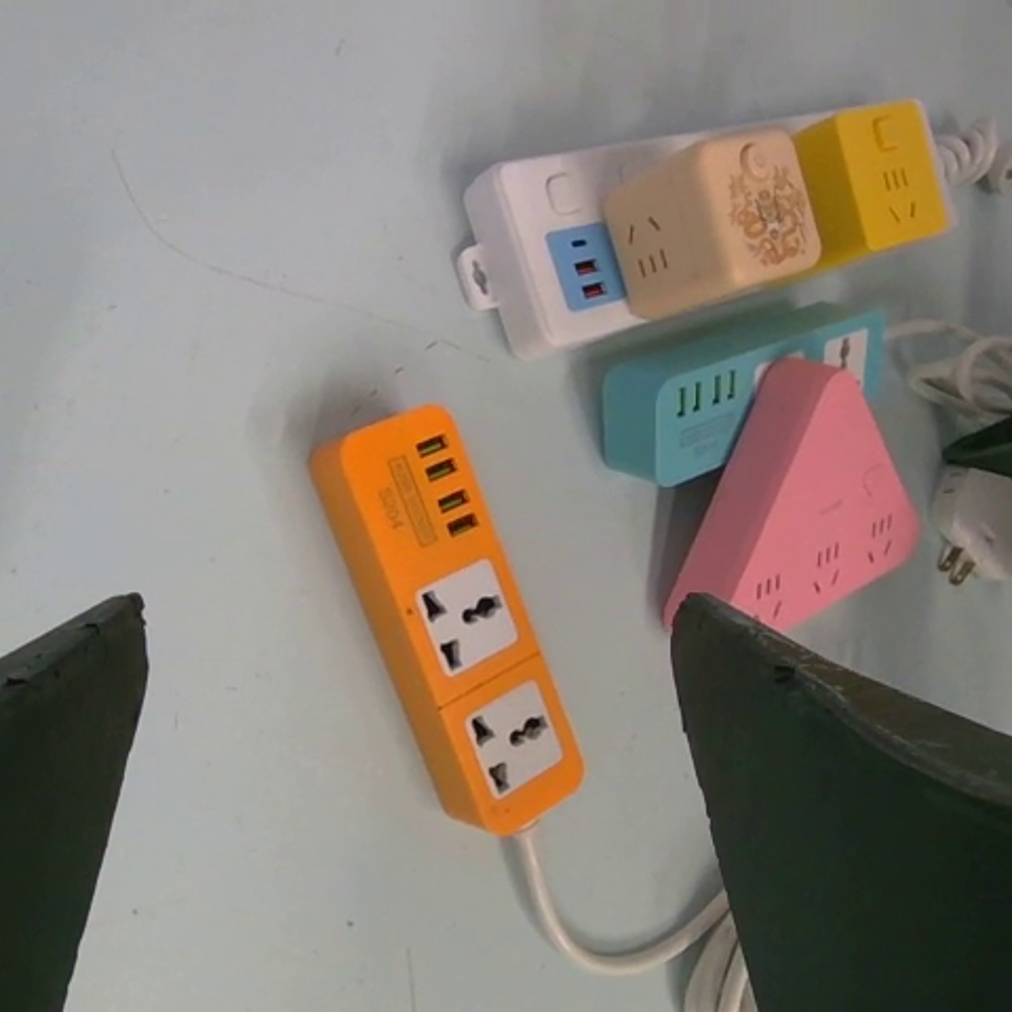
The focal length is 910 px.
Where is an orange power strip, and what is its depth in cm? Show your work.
Pixel: (393, 473)
Endpoints: (374, 424), (529, 822)
Span in pixels = sqrt((529 - 374)^2 + (822 - 424)^2) = 427 px
Real span: about 15.8 cm
Distance = focal length * real span / span in pixels = 910 * 15.8 / 427 = 33.7 cm
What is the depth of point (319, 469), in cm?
33.5
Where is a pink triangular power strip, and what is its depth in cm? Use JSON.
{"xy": [808, 528], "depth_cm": 40.0}
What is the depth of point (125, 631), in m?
0.139
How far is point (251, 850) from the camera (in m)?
0.320
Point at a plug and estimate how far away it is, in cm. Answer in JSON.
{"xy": [983, 517], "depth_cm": 51.0}
